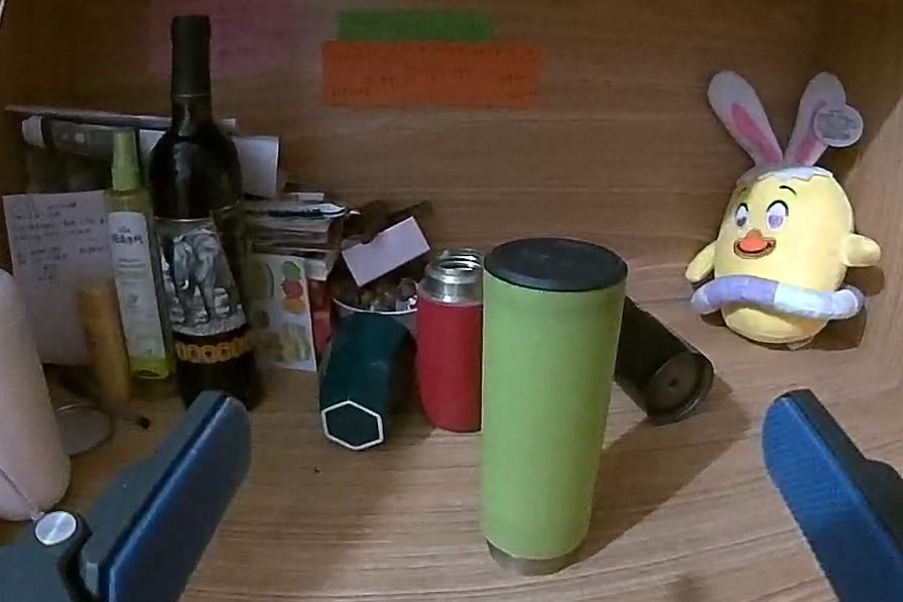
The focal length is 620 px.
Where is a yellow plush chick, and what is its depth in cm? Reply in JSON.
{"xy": [784, 263], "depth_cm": 52.8}
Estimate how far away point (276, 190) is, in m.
0.508
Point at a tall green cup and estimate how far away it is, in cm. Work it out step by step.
Location: (543, 411)
Endpoints: (482, 400), (609, 402)
Apparent span = √((609 − 482)² + (402 − 400)²) = 127 px
True span ≈ 6.1 cm
Depth = focal length × true span ÷ apparent span = 620 × 6.1 ÷ 127 = 29.8 cm
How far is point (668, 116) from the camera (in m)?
0.624
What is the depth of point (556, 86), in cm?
59.5
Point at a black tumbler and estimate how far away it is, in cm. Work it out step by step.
Location: (666, 366)
Endpoints: (629, 396), (676, 334)
Apparent span = √((676 − 629)² + (396 − 334)²) = 78 px
True span ≈ 6.0 cm
Depth = focal length × true span ÷ apparent span = 620 × 6.0 ÷ 78 = 47.7 cm
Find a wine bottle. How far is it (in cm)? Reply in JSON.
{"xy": [198, 224], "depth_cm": 37.9}
